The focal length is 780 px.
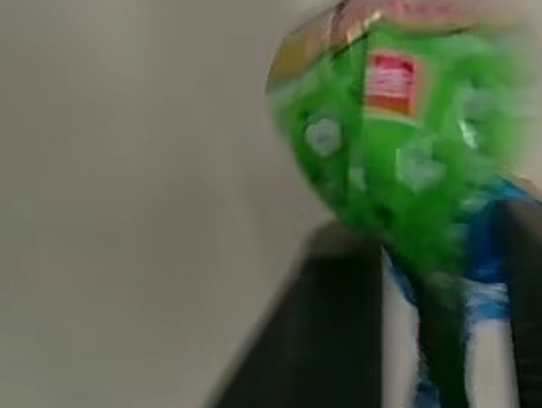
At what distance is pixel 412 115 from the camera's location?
0.272 ft

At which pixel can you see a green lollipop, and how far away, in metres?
[406,127], 0.083 metres

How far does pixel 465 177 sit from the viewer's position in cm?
8.4

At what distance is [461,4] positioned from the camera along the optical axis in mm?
89

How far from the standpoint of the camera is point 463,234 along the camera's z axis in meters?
0.086

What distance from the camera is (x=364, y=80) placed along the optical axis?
3.30 inches

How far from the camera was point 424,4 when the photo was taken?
8.8 cm

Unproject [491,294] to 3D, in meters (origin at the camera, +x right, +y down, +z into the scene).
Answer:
(0.028, 0.011, 0.096)

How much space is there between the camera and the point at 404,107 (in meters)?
0.083

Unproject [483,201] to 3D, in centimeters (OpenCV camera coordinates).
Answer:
(2.4, 0.0, 8.5)

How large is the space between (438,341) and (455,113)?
0.088 feet

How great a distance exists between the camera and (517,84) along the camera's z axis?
0.086 m
